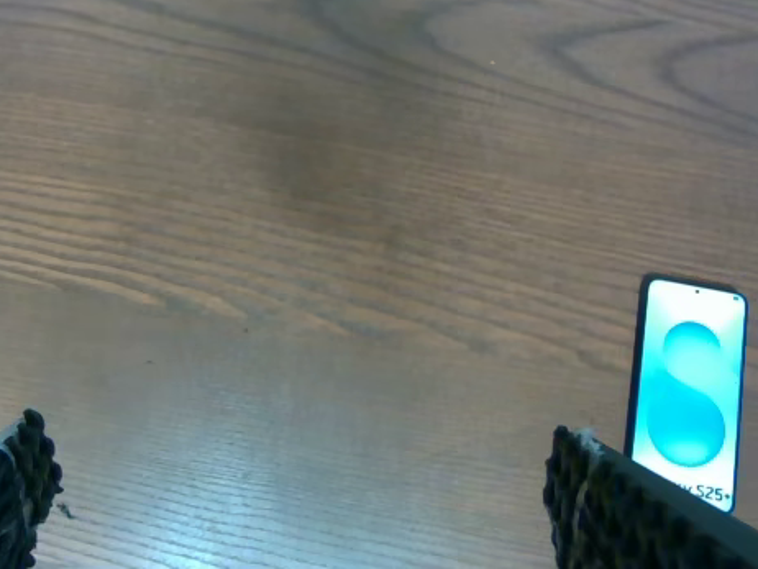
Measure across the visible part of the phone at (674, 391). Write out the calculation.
Physical size ≈ 7.8 cm
Edges: (630, 389), (740, 396)
Size in the image = √((740 - 630)² + (396 - 389)²) = 110 px
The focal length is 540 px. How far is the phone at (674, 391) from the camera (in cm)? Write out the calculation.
Depth = focal length × physical size / size in the image = 540 × 7.8 / 110 = 38.3 cm
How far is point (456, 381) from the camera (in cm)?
38.0
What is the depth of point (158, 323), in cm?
38.0
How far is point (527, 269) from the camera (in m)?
0.394
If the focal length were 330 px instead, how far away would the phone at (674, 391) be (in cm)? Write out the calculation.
Depth = focal length × physical size / size in the image = 330 × 7.8 / 110 = 23.4 cm
